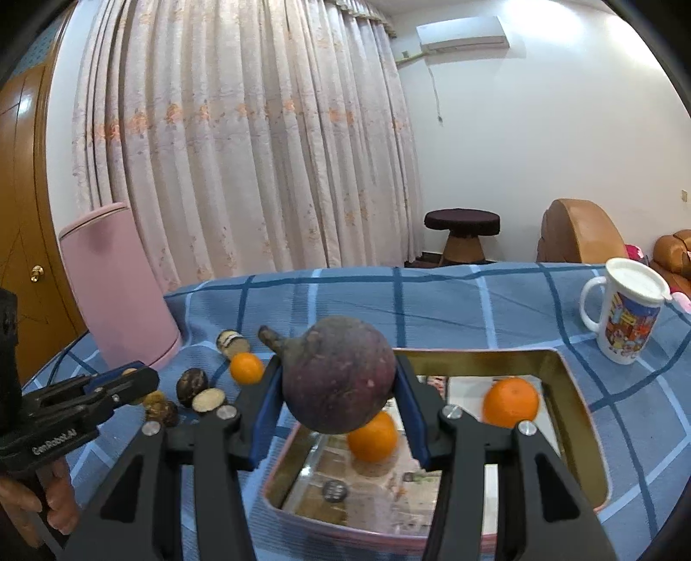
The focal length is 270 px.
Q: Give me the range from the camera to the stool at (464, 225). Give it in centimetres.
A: It's about 171.2 cm away.
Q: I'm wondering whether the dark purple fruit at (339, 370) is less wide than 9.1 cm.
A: yes
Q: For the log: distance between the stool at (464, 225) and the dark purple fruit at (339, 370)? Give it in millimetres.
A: That's roughly 1941 mm.
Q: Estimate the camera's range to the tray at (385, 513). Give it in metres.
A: About 0.124 m from the camera.
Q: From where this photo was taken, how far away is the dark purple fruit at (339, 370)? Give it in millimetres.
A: 89 mm, roughly.
